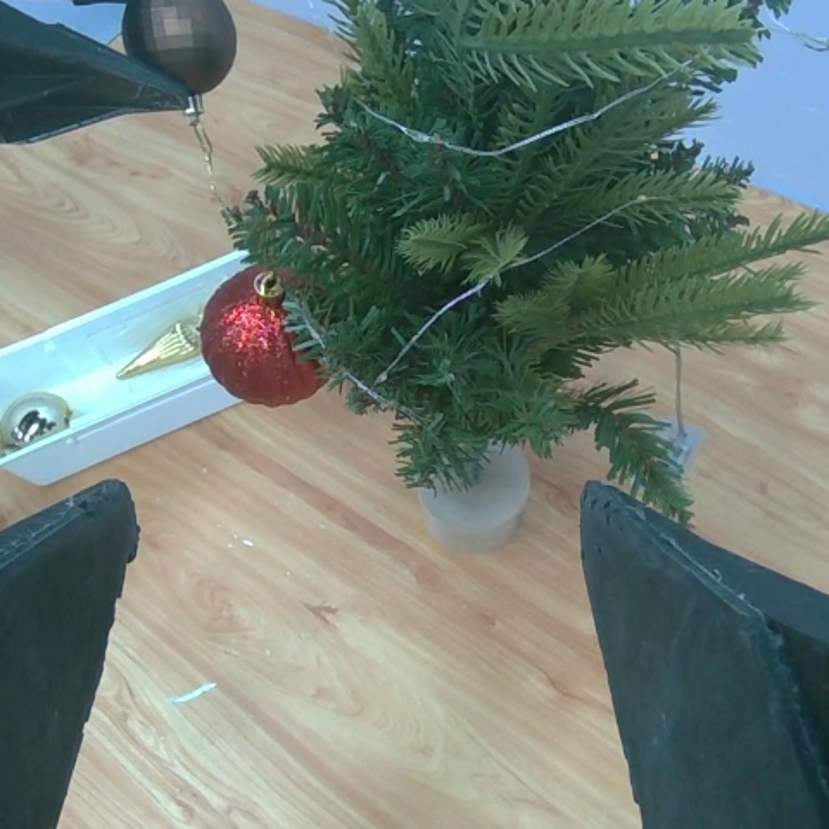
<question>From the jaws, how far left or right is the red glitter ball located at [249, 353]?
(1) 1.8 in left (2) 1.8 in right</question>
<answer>1</answer>
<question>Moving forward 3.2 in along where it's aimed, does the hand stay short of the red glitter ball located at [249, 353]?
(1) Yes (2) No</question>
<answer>1</answer>
